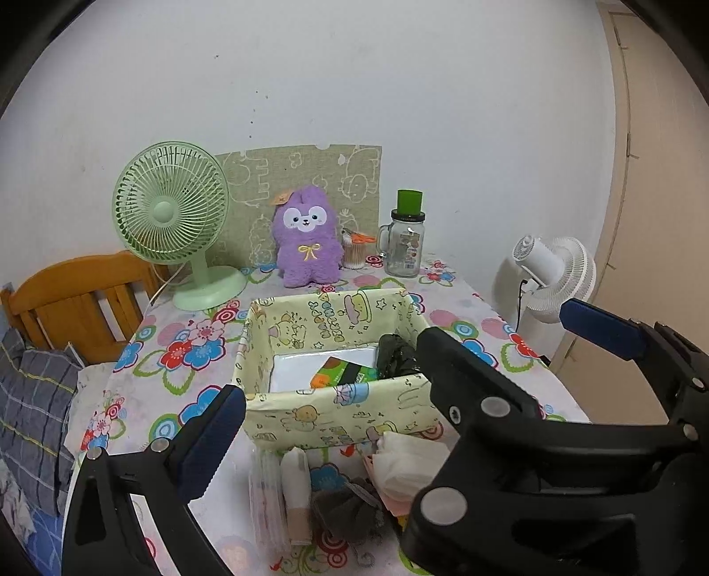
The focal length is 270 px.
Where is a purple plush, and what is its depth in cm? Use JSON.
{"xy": [308, 239], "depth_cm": 52.5}
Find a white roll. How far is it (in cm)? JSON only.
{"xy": [295, 483], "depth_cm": 20.7}
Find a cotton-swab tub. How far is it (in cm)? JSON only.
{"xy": [355, 253], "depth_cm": 60.5}
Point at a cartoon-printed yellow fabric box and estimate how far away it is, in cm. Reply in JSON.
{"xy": [341, 417], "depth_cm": 22.4}
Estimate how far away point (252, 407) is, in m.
0.193
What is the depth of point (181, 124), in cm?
41.0
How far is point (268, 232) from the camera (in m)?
0.615
